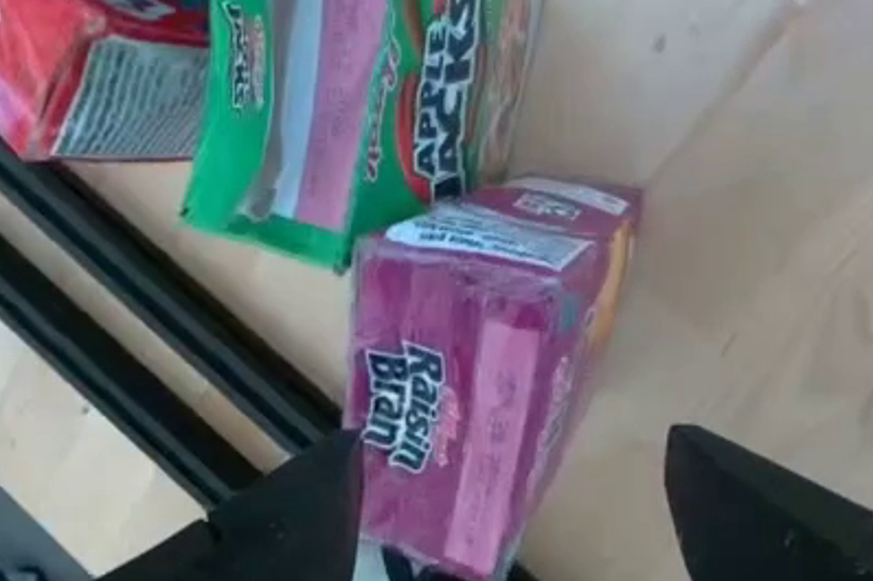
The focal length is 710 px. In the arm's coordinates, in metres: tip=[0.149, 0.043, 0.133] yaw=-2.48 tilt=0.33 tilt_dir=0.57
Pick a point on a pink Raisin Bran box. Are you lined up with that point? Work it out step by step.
Pink Raisin Bran box: at (490, 279)
Going straight down, the gripper lands at: (543, 388)
Offset right in the image: about -0.011 m
Offset up in the image: about 0.020 m
Image right, in the arm's axes = (cos(yaw), sin(yaw)) = (cos(-2.48), sin(-2.48)) = (-0.789, -0.614)
Image up, in the arm's axes = (-sin(yaw), cos(yaw)) = (0.614, -0.789)
Move = offset right * image right + offset up * image up = -0.011 * (-0.789, -0.614) + 0.020 * (0.614, -0.789) = (0.021, -0.009) m
Target = tip + move = (0.149, 0.043) + (0.021, -0.009) = (0.170, 0.034) m
Length of the move = sqrt(0.021^2 + (-0.009)^2) = 0.023 m
Lined up (within 0.02 m)? 0.023 >= 0.02, so no
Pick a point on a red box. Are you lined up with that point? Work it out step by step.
Red box: at (75, 55)
Going straight down, the gripper lands at: (543, 388)
Offset right in the image: about -0.107 m
Offset up in the image: about 0.061 m
Image right, in the arm's axes = (cos(yaw), sin(yaw)) = (cos(-2.48), sin(-2.48)) = (-0.789, -0.614)
Image up, in the arm's axes = (-sin(yaw), cos(yaw)) = (0.614, -0.789)
Move = offset right * image right + offset up * image up = -0.107 * (-0.789, -0.614) + 0.061 * (0.614, -0.789) = (0.122, 0.018) m
Target = tip + move = (0.149, 0.043) + (0.122, 0.018) = (0.271, 0.061) m
Length of the move = sqrt(0.122^2 + 0.018^2) = 0.123 m
Lined up (within 0.02 m)? 0.123 >= 0.02, so no
